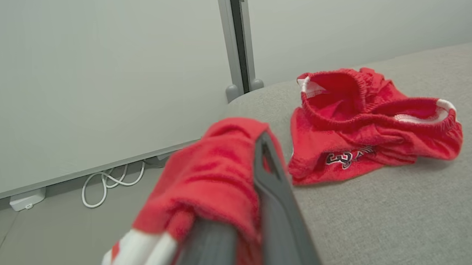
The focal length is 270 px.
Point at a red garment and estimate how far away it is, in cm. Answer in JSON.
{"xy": [365, 128], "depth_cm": 30.5}
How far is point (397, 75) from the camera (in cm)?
49.1
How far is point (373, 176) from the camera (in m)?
0.30
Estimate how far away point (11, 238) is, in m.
0.74
